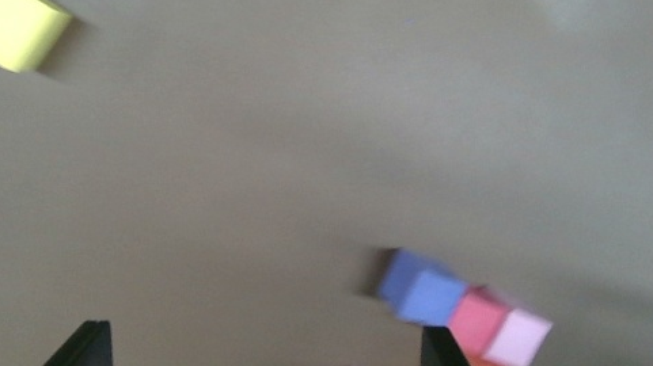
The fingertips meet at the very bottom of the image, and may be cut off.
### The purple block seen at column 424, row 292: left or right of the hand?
Right

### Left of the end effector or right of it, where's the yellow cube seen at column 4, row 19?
Left

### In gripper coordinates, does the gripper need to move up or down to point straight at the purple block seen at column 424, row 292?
Down

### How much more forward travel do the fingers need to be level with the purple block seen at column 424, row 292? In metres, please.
0.386 m

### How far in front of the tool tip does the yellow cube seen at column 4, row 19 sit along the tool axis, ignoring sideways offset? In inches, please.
10.8 in

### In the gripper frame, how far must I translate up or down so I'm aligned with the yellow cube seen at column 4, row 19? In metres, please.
Up 0.149 m

